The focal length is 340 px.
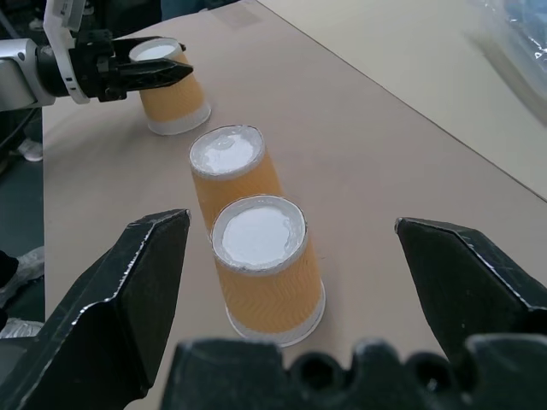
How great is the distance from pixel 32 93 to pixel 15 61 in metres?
0.03

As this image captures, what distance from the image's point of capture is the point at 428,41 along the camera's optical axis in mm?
453

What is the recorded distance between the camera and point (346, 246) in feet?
0.86

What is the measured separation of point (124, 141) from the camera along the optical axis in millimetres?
389

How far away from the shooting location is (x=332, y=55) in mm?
459

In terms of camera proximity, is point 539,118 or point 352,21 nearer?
point 539,118

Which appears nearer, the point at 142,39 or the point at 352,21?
the point at 142,39

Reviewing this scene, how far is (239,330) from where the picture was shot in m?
0.23

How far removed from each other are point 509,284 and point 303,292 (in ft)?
0.45

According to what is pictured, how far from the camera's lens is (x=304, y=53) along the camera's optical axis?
47.3 cm

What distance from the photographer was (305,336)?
0.22 m

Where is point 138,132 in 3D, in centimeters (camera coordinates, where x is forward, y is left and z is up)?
(39.8, 15.3, 8.3)

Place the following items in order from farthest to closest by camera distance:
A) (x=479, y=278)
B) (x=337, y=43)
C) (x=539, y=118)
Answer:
(x=337, y=43)
(x=539, y=118)
(x=479, y=278)

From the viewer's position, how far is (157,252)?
74 millimetres

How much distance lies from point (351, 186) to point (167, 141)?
0.21 metres

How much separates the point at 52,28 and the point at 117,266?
13.34 inches

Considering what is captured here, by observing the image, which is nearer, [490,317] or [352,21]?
[490,317]

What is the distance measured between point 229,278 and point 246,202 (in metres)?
0.04

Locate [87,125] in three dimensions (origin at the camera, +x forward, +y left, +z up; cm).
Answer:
(42.1, 22.7, 9.7)

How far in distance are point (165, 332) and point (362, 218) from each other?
0.23m

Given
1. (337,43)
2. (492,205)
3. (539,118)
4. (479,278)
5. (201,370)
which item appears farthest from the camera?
(337,43)

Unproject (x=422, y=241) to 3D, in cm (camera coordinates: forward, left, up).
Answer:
(8.8, -4.1, -1.0)

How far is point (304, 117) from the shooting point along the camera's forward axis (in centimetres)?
37.5
